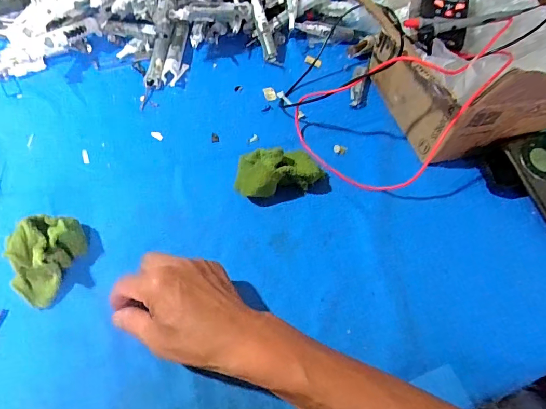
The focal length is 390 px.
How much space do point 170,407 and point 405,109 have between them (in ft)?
1.450

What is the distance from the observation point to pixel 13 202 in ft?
1.391

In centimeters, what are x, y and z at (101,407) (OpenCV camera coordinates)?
(-14.8, 17.5, 32.9)

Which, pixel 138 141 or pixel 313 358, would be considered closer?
pixel 313 358

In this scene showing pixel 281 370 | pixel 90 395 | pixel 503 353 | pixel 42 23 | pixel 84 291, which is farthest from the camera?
pixel 503 353

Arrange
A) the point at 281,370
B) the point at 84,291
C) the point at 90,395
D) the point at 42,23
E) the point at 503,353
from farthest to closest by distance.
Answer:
the point at 503,353 → the point at 42,23 → the point at 84,291 → the point at 90,395 → the point at 281,370

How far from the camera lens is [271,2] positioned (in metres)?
0.591

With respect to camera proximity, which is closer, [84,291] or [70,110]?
[84,291]

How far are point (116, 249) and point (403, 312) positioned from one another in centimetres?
30.6

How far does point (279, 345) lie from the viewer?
11.76 inches

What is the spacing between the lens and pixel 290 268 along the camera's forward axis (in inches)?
16.58

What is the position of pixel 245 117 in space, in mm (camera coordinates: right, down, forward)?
(-38, -121, 535)

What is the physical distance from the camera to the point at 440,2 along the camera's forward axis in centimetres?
51.5

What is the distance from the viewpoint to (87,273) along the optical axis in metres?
0.385

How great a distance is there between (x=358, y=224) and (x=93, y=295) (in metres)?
0.296

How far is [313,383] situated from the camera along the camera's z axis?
0.282 meters

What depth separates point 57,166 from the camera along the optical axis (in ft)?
1.503

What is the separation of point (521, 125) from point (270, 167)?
12.15 inches

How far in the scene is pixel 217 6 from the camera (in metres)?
0.558

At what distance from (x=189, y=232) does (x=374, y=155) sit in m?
0.258

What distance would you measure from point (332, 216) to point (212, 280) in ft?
0.610

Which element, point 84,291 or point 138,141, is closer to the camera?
point 84,291

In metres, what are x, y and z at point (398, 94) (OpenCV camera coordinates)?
(0.168, -0.147, 0.529)
